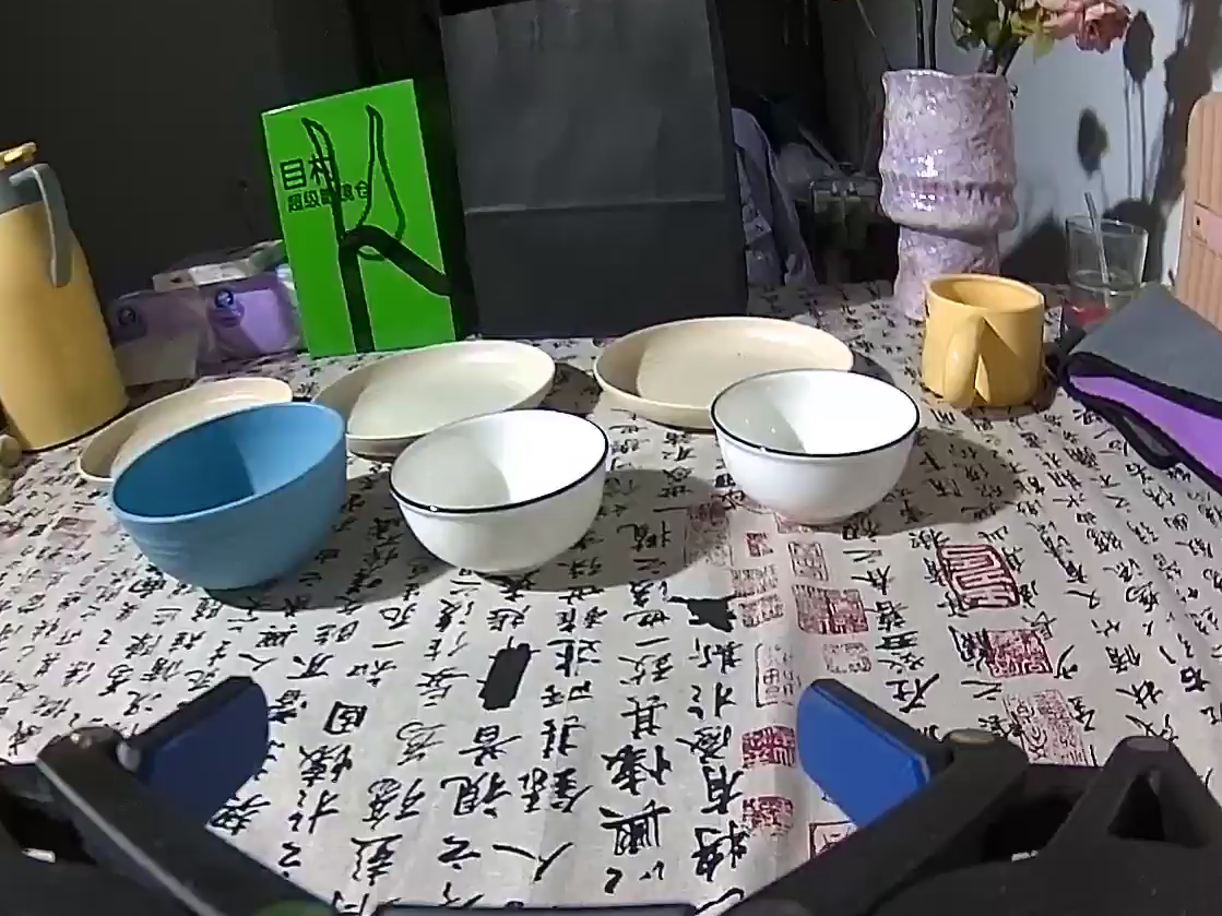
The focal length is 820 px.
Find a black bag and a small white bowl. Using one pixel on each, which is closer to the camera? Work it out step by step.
Black bag: at (590, 106), depth ≈ 67.5 cm
Small white bowl: at (487, 471), depth ≈ 48.4 cm
Comparison: 48.4 < 67.5
Answer: small white bowl
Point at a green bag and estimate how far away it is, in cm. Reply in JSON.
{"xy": [366, 210], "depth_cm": 77.6}
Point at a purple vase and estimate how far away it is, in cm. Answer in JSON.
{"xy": [948, 166], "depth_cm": 62.0}
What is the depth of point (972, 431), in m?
0.509
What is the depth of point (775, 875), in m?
0.248
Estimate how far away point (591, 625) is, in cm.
39.1
